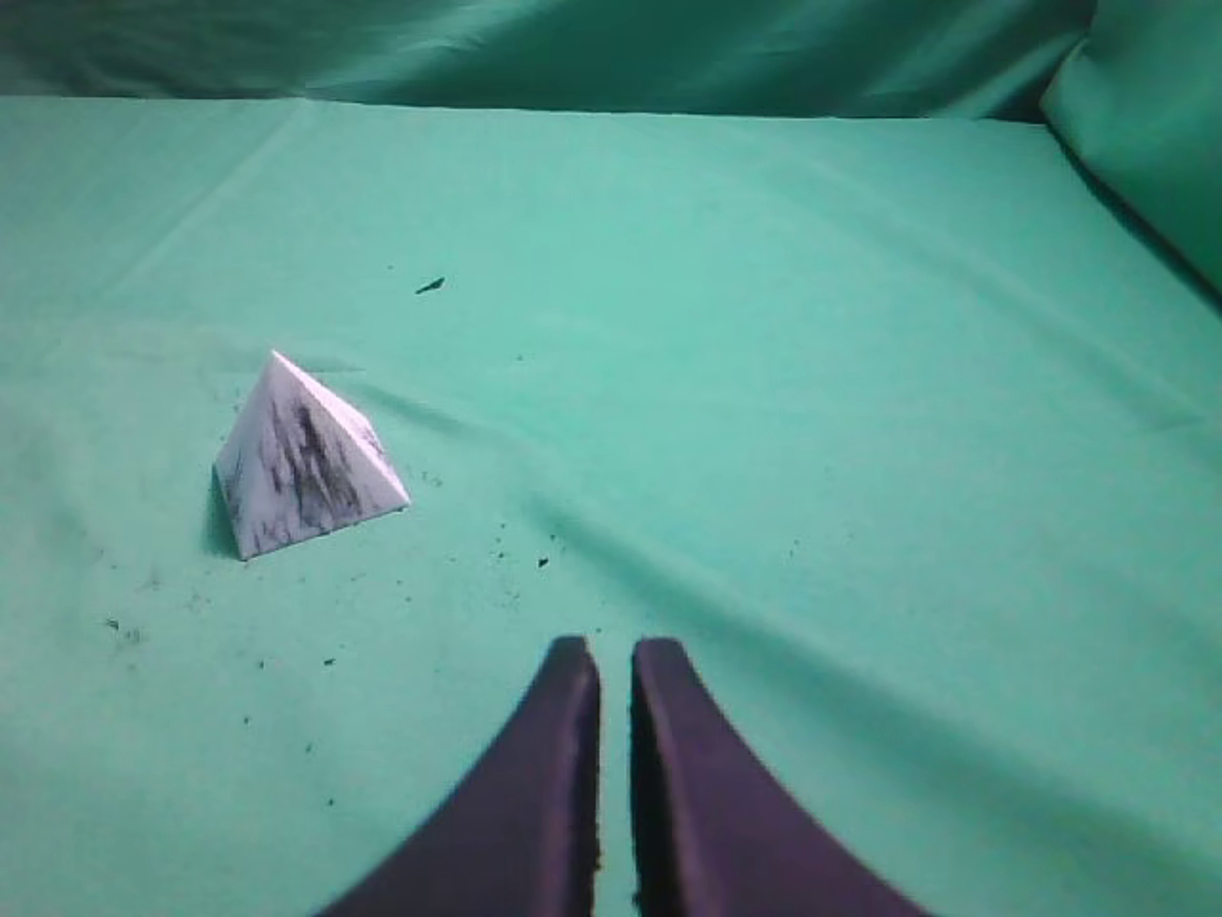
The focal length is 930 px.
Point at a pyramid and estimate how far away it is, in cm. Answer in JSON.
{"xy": [302, 467], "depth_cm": 32.4}
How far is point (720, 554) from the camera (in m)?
0.319
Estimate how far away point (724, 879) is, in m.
0.067
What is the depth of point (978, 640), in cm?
28.9
